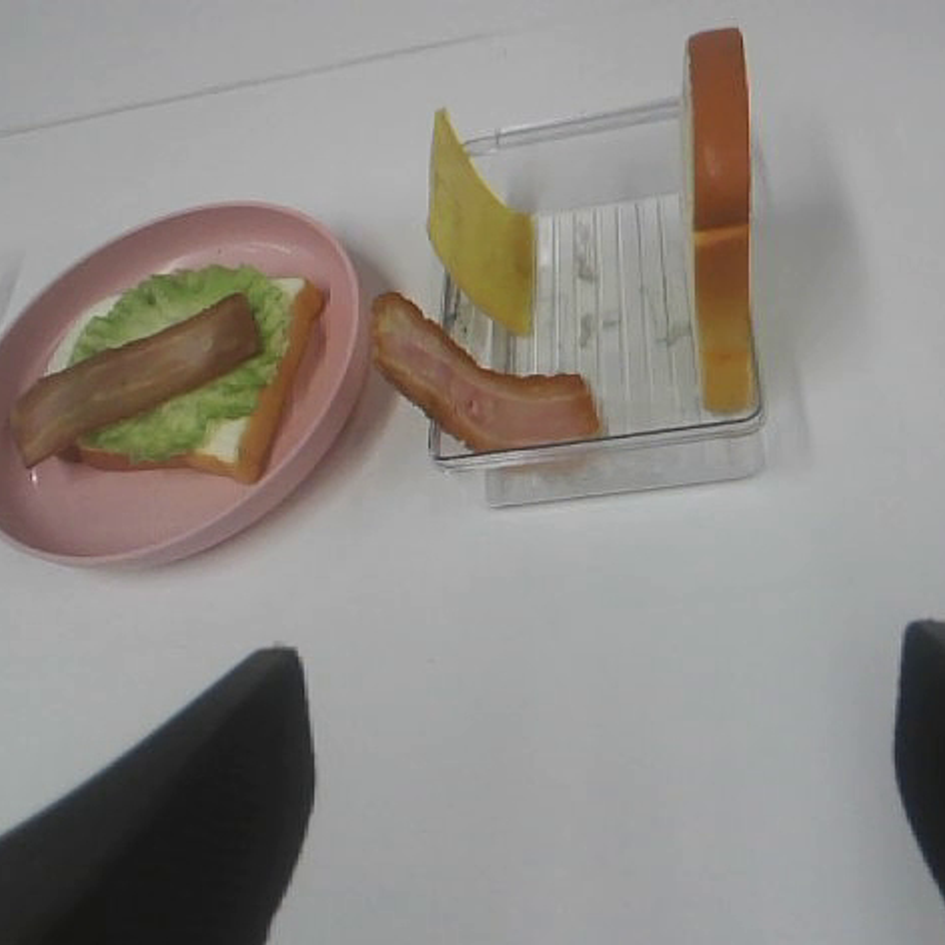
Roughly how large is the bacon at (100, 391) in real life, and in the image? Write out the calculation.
Actual span ≈ 12.6 cm
Edges: (12, 433), (253, 319)
Apparent span = √((253 − 12)² + (433 − 319)²) = 267 px
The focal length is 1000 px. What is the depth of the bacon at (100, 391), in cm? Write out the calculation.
Depth = focal length × actual span / apparent span = 1000 × 12.6 / 267 = 47.2 cm
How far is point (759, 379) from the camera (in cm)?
38.6
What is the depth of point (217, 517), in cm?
42.2
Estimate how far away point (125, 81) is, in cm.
66.8
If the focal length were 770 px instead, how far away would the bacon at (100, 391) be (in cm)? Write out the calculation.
Depth = focal length × actual span / apparent span = 770 × 12.6 / 267 = 36.3 cm
